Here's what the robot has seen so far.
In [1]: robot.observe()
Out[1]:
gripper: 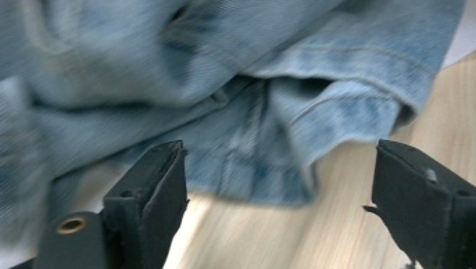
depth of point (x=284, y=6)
roughly 13.0cm
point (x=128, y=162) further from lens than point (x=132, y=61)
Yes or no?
yes
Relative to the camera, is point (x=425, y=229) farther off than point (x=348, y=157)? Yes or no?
no
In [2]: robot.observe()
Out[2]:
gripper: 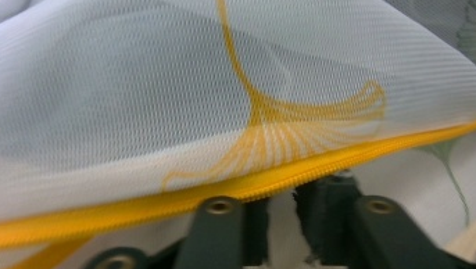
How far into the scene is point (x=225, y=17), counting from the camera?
roughly 8.5cm
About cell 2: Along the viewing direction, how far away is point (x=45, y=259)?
roughly 9.7cm
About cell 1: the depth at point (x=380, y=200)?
roughly 8.9cm
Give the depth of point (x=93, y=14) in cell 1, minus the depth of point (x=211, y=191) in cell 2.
2.9cm
